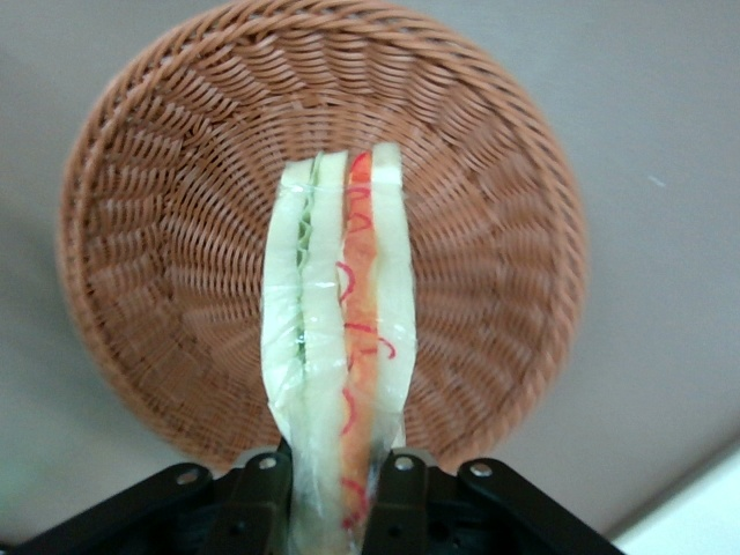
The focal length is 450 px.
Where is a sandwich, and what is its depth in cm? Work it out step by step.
Position in the image: (338, 334)
Endpoints: (262, 352), (416, 346)
Size in pixels = √((416 − 262)² + (352 − 346)²) = 154 px
Physical size ≈ 4.6 cm
Distance from the camera = focal length × physical size / size in pixels = 450 × 4.6 / 154 = 13.4 cm
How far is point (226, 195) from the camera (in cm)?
27.7
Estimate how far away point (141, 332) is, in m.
0.287
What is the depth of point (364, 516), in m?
0.118
